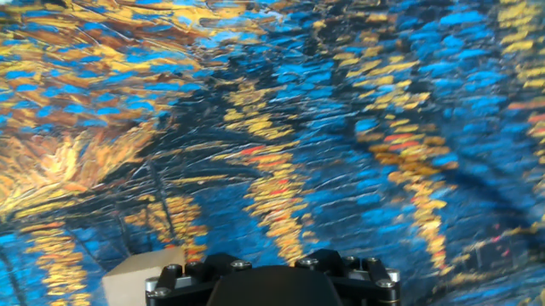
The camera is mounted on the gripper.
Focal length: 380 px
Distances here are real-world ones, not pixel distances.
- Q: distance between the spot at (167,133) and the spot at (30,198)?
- 6.8 inches
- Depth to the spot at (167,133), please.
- 15.9 inches
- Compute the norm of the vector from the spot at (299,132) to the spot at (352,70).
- 3.1 inches
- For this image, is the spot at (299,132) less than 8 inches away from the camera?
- Nope
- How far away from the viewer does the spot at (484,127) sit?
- 14.8 inches
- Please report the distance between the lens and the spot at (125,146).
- 16.1 inches
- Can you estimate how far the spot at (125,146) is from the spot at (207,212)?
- 4.4 inches
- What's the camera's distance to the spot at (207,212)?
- 16.1 inches
